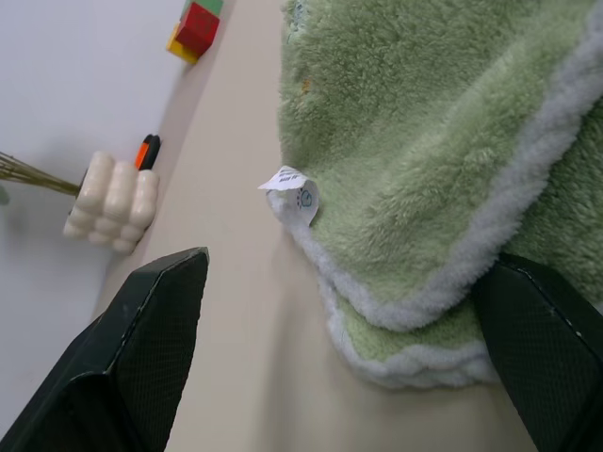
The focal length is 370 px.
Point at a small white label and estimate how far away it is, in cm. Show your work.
Location: (294, 193)
Opposite edges: (287, 201), (306, 176)
Size in the image = sqrt((306 - 287)^2 + (201 - 176)^2) = 31 px
Actual size ≈ 1.1 cm
Distance from the camera = focal length * actual size / size in the image = 370 * 1.1 / 31 = 13.1 cm
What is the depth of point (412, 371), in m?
0.090
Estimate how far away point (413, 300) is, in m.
0.088
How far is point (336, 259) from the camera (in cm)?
11.0
